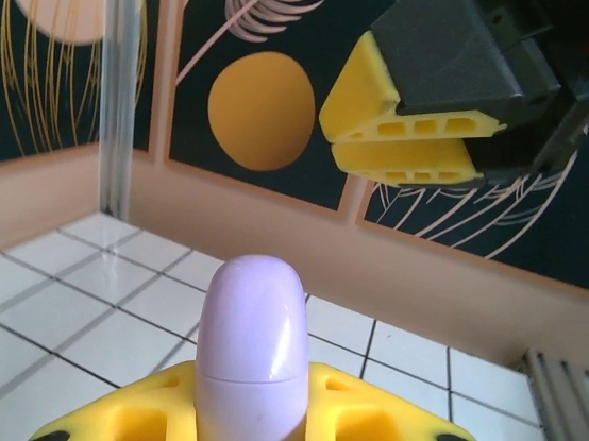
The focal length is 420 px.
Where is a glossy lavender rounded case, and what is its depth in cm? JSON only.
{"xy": [250, 336], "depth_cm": 6.8}
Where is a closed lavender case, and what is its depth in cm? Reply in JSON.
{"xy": [252, 369], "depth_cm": 6.6}
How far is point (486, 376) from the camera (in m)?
0.53
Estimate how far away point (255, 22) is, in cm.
60.6
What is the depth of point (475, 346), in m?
0.63
